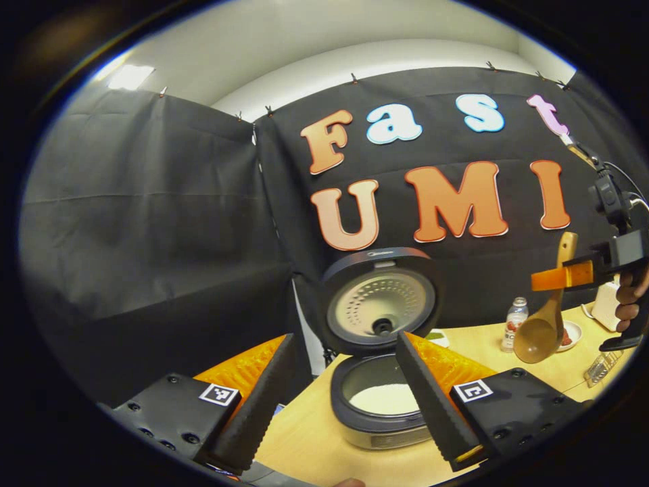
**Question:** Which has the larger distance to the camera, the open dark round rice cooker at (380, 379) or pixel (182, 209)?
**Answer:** Pixel (182, 209)

